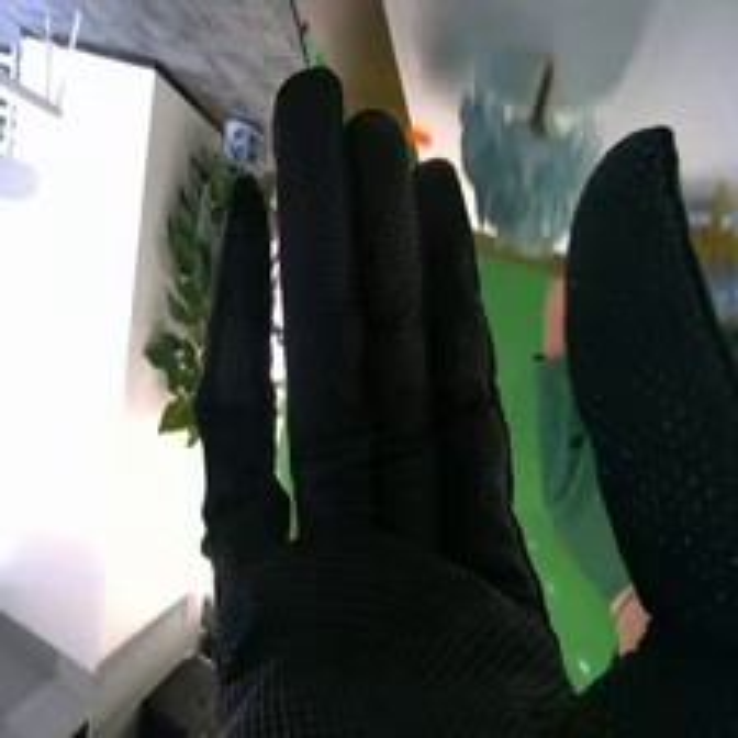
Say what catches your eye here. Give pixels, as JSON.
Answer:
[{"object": "pale blue flower", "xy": [522, 172]}]

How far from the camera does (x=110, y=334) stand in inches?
89.93

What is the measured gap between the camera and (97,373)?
2292 millimetres

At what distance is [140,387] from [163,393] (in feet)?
0.59

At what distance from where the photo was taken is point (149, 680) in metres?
2.57

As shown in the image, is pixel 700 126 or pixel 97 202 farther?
pixel 97 202

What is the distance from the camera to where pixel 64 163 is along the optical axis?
2302 millimetres

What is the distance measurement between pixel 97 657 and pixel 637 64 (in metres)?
3.00

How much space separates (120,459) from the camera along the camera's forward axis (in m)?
2.31

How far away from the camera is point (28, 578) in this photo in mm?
2335

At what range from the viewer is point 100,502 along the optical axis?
2.29 m

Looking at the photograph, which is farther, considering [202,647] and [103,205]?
[202,647]

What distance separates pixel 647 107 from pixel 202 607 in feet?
11.21

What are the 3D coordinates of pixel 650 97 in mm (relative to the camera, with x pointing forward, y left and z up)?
(117, -88, 48)

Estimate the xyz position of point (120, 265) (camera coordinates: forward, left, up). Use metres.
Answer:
(2.277, 1.556, 0.352)

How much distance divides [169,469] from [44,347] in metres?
0.85

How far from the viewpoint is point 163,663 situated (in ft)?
8.73

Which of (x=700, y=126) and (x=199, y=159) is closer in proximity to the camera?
(x=700, y=126)
